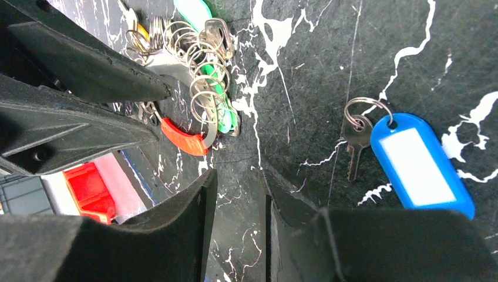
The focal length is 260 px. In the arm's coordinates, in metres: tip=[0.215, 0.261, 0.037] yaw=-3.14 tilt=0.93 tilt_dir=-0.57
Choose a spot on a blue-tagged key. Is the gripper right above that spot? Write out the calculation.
Blue-tagged key: pixel (427, 185)
Spot straight below the gripper: (264, 160)
Offset right in the image ≈ 0.087 m
Offset up in the image ≈ 0.025 m (as if seen from straight overhead; perspective puts the point's pixel below the landing spot)
Image right, in the arm's axes = (cos(yaw), sin(yaw)) = (cos(-3.14), sin(-3.14)) = (-1.000, -0.002)
Image up, in the arm's axes = (-sin(yaw), cos(yaw)) = (0.002, -1.000)
Move = offset right × image right + offset up × image up = 0.087 × (-1.000, -0.002) + 0.025 × (0.002, -1.000) = (-0.087, -0.025) m
New position = tip + move = (0.215, 0.261) + (-0.087, -0.025) = (0.128, 0.236) m
Length of the move = √((-0.087)² + (-0.025)²) = 0.091 m
Lined up (within 0.02 m)? 0.091 ≥ 0.02, so no
